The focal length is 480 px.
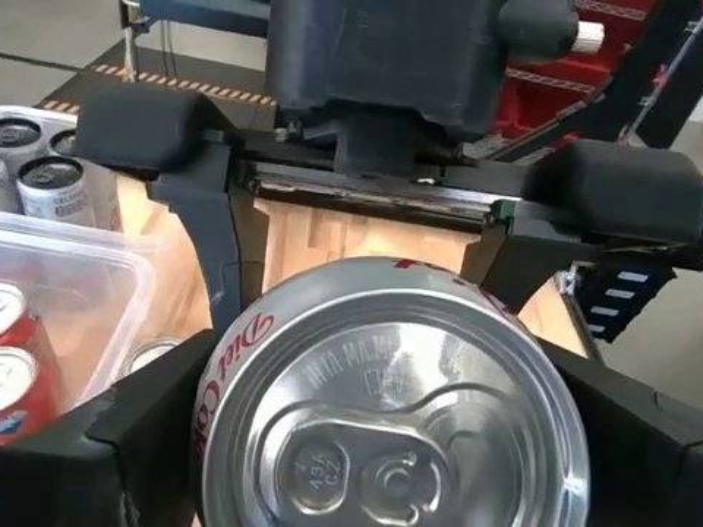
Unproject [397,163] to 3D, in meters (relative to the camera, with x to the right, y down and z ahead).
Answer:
(0.014, -0.030, 0.145)

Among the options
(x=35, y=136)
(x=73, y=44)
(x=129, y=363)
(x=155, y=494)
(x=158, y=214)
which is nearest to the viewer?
(x=155, y=494)

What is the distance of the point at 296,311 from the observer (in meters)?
0.073

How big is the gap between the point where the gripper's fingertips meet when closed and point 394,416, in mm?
37

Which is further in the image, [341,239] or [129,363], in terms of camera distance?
[341,239]

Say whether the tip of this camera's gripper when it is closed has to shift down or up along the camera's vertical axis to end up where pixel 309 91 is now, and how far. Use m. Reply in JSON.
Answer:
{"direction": "up", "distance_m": 0.062}

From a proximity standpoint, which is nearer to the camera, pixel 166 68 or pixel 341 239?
pixel 341 239

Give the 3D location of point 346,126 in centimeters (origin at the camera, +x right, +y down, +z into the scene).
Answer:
(-0.2, -4.0, 13.8)

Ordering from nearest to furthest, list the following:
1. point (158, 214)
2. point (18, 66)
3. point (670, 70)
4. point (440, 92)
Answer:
point (440, 92)
point (158, 214)
point (670, 70)
point (18, 66)

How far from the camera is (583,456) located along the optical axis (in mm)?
76

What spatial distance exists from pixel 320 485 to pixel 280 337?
0.023 metres

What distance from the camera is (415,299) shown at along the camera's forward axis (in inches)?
2.93

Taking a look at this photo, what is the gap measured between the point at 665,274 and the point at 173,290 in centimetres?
75.7

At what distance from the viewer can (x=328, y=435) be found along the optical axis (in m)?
0.071

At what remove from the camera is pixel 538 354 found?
0.075 meters

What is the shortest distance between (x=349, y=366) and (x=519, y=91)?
260.1cm

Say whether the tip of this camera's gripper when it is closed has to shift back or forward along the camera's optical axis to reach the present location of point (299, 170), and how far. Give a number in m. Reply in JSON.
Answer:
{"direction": "forward", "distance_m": 0.053}

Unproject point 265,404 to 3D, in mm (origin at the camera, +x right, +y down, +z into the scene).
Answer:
(-13, 22, 72)

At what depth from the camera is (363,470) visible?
0.235ft

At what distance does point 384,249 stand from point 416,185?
51.9 centimetres

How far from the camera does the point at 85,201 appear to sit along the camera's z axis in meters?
0.430

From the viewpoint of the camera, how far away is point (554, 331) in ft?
2.054

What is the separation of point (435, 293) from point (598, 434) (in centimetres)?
3.5

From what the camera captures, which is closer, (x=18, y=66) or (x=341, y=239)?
(x=341, y=239)

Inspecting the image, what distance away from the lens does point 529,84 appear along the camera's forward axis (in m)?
2.356

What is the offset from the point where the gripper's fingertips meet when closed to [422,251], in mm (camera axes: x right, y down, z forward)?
(98, -38, 586)

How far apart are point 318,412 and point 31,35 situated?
3.853m
